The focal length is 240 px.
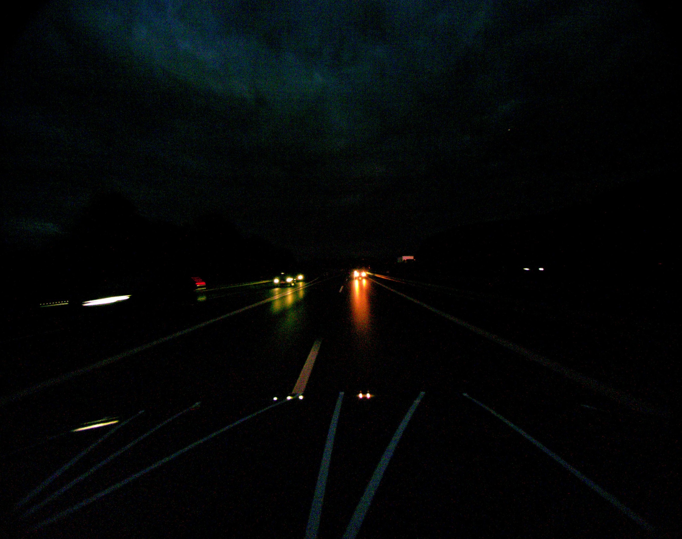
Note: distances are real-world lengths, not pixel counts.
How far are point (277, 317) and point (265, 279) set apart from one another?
98.6 feet

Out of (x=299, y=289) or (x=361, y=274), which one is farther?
(x=361, y=274)

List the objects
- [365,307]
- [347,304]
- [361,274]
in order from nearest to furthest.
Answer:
1. [365,307]
2. [347,304]
3. [361,274]

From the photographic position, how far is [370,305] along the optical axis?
10.8 meters

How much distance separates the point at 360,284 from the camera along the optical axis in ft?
81.8

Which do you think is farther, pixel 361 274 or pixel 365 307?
pixel 361 274

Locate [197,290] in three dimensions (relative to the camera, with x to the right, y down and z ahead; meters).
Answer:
(-6.12, 0.79, 10.14)

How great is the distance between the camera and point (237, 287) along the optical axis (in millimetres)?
22183

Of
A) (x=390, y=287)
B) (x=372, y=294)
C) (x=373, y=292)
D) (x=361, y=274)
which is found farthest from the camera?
(x=361, y=274)

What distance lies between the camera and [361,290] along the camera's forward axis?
18.6 meters

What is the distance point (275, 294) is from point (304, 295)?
2.47 m

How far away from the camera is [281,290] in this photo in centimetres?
2046

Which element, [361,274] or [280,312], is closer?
[280,312]

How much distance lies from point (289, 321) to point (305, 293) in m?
9.77

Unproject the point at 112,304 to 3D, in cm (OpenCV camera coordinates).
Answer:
(-623, 87, 650)

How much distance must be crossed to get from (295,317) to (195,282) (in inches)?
199

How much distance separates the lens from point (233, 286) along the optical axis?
21.5 meters

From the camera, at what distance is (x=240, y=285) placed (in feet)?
76.3

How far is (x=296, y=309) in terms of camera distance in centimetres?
1056

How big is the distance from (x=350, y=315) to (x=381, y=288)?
37.7 feet

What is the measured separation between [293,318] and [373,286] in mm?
14373

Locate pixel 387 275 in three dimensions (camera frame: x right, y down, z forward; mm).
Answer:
(5208, 336, 27526)

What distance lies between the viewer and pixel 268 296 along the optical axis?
16.3 metres
